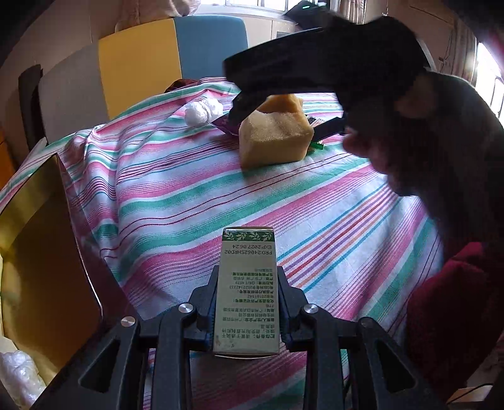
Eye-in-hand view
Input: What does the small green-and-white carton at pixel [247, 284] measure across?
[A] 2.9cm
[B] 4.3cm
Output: [A] 2.9cm
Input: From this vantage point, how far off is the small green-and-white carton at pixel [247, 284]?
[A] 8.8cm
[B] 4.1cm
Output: [A] 8.8cm
